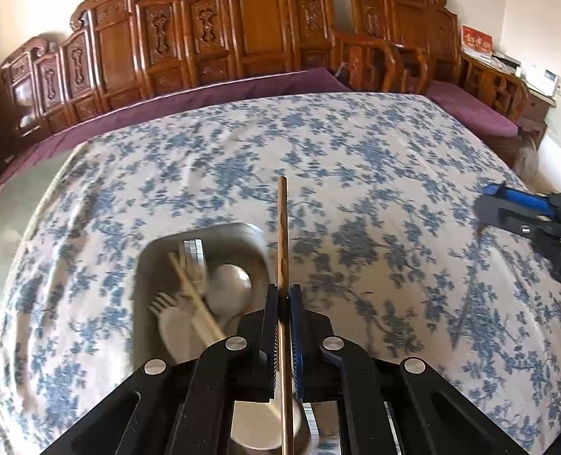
I'm wondering how far the spot at pixel (210, 201) is from the spot at pixel (128, 105).
[A] 73.4 cm
[B] 108.1 cm
B
So how far away from us is the spot at pixel (128, 105) in this picture?
[A] 48.8 cm
[B] 100.8 cm
[C] 208.5 cm
B
Is the spot at pixel (370, 236) more distant from the camera than 50 cm?
[A] Yes
[B] No
B
